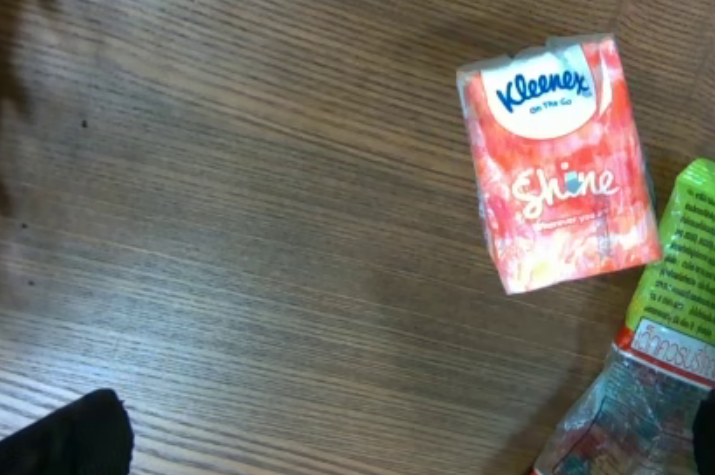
Estimate how much forward motion is left before the fingertips draw even with the small red packet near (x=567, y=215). (in meters) Roughly is fine. Tell me briefly.
About 0.09 metres along the axis.
Measure the sideways offset of the small red packet from the jaws. (in meters) Roughly is fine. Tell me briefly.
0.05 metres right or so.
